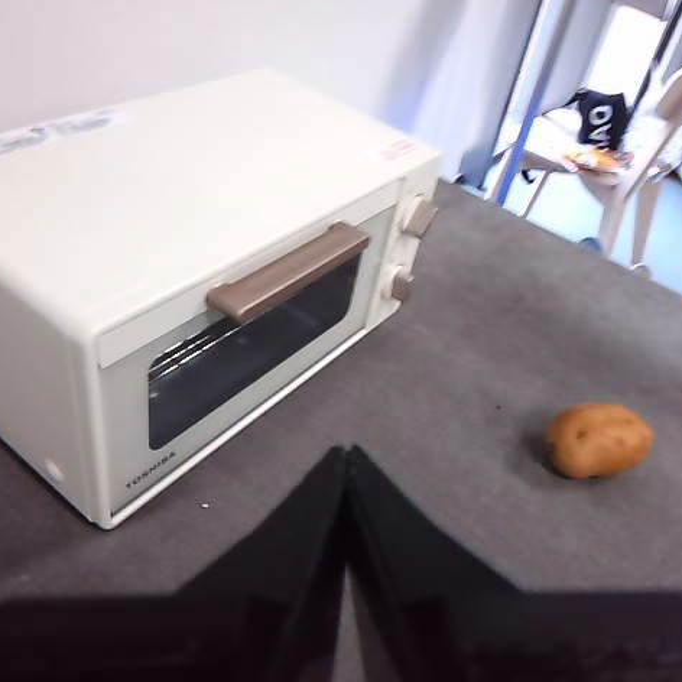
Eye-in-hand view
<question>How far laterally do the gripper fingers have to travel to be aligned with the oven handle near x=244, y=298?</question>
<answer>Left 6.0 cm.</answer>
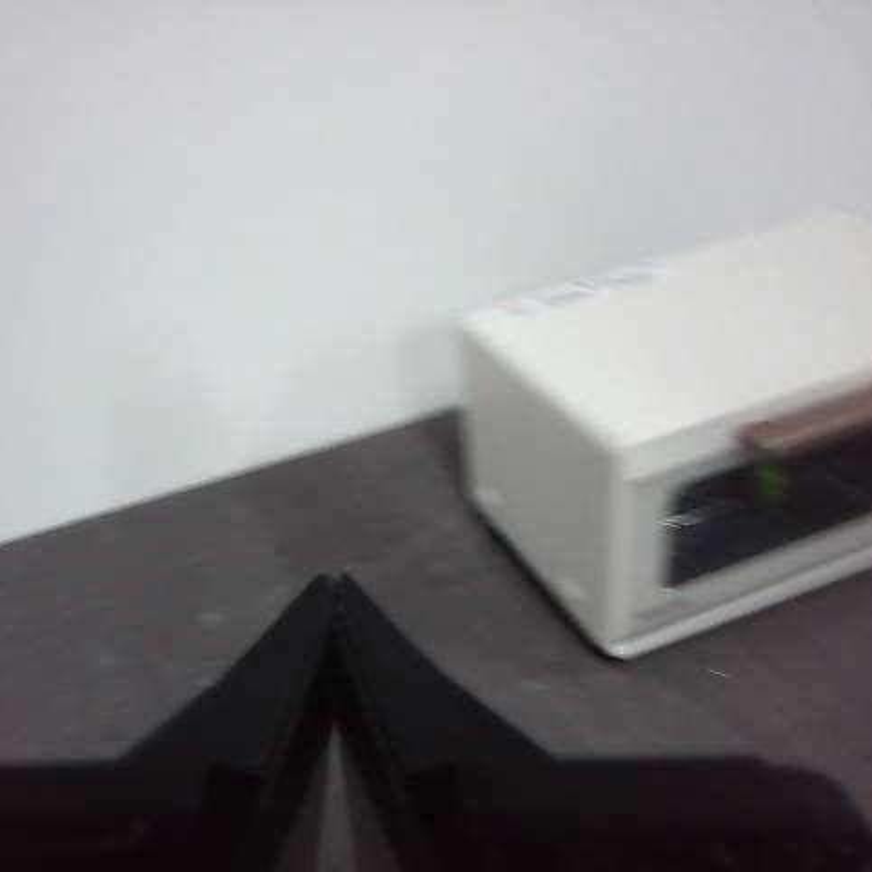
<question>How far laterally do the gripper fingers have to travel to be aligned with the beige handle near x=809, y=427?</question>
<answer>Right 27.4 cm.</answer>
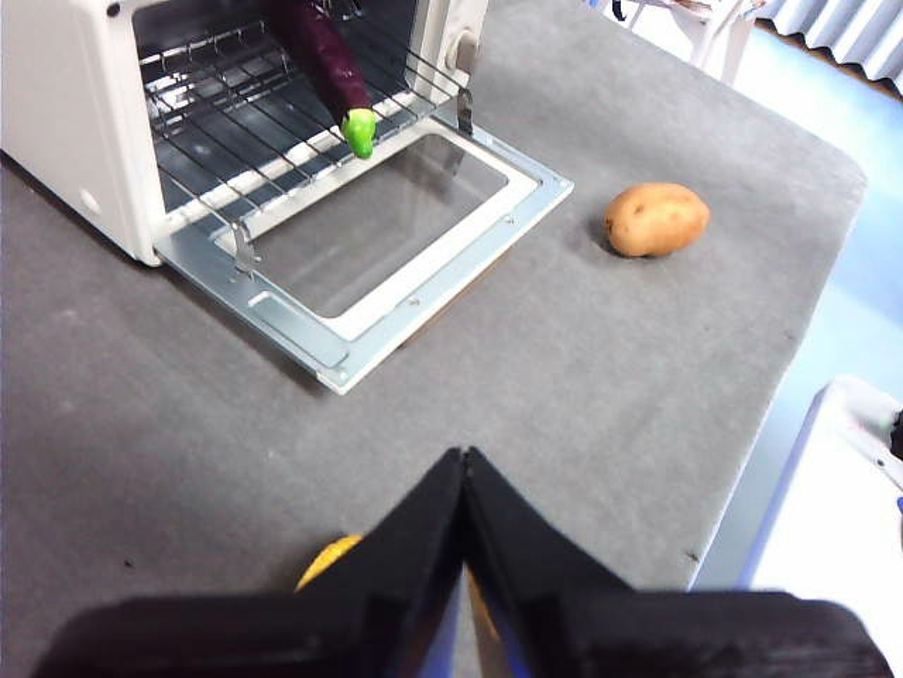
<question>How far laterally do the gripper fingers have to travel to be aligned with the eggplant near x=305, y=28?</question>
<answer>Left 10.9 cm.</answer>
